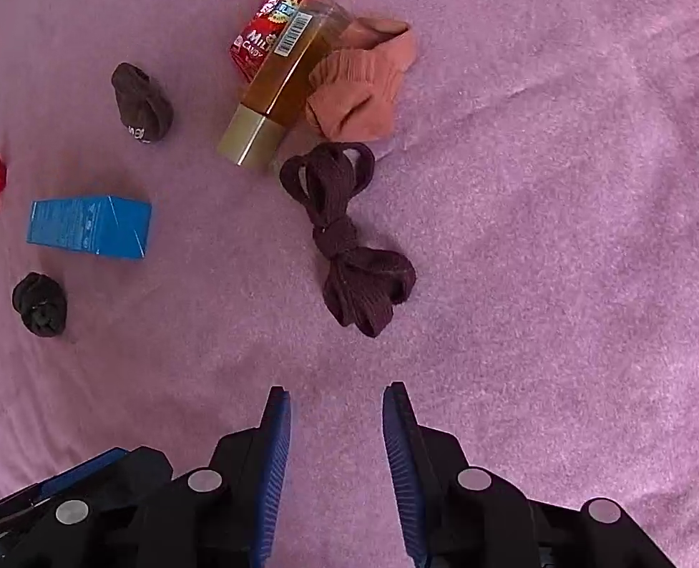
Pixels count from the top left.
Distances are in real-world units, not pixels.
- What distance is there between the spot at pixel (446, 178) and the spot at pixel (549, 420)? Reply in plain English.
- Between the spot at pixel (446, 178) and the spot at pixel (549, 420), the distance is 13 cm.
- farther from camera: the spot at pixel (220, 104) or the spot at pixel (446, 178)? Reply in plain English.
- Checking the spot at pixel (220, 104) against the spot at pixel (446, 178), the farther from the camera turns out to be the spot at pixel (220, 104).
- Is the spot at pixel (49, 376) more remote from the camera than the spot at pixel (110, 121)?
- Yes.
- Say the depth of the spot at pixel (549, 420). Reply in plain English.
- The camera sees the spot at pixel (549, 420) at a depth of 19 cm.
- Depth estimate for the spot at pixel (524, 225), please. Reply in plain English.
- From the viewpoint of this photo, the spot at pixel (524, 225) is 20 cm away.
